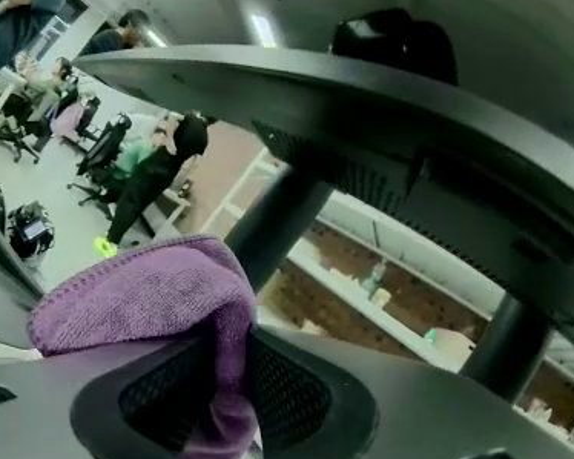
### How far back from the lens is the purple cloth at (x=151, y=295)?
7.8 cm

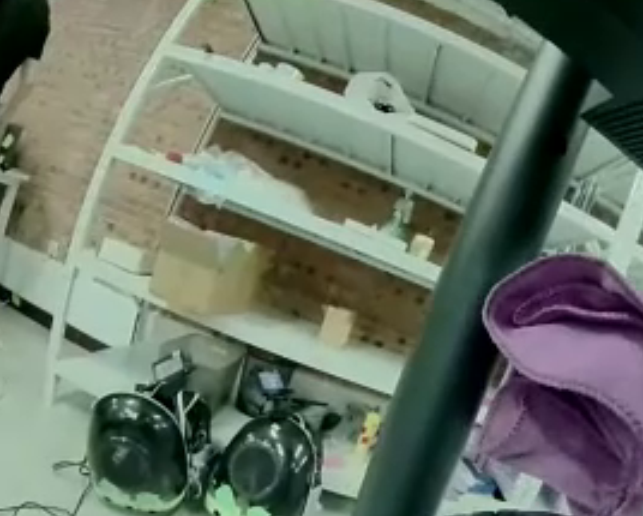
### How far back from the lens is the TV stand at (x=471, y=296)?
17.0 cm

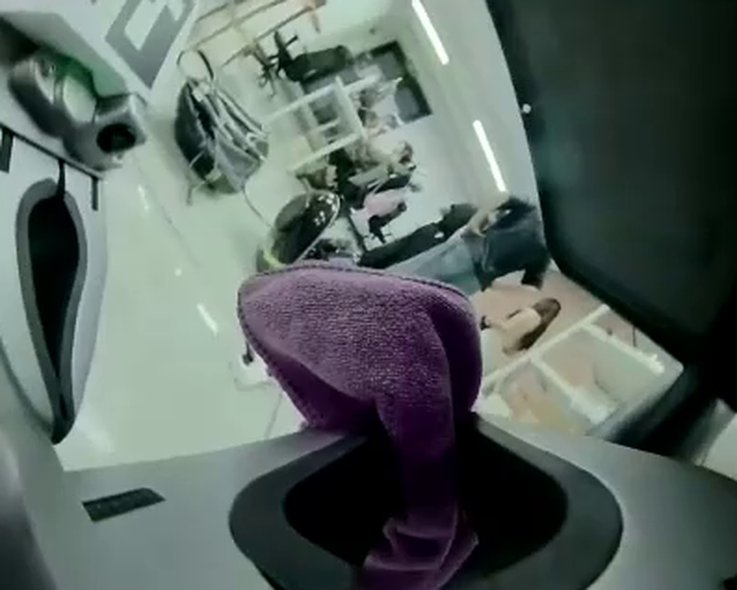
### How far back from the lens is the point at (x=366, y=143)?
252.5 cm

